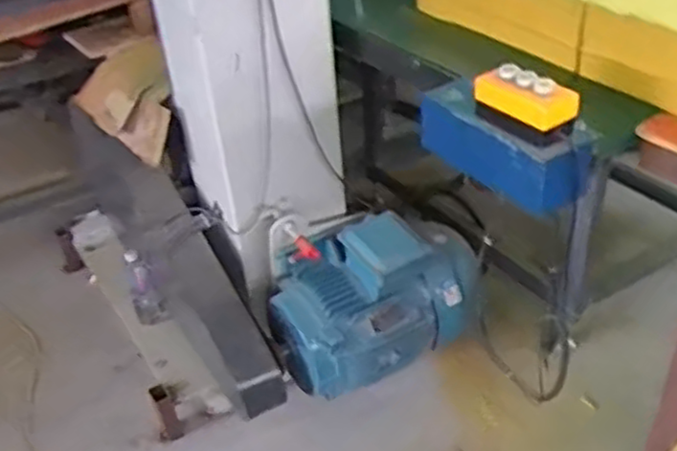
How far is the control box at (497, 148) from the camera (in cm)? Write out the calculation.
Opposite edges: (419, 110), (590, 178)
True size ≈ 29.2 cm
Size in the image = √((590 - 419)² + (178 - 110)²) = 184 px
Focal length ≈ 730 px
Depth = focal length · true size / size in the image = 730 · 29.2 / 184 = 115.8 cm
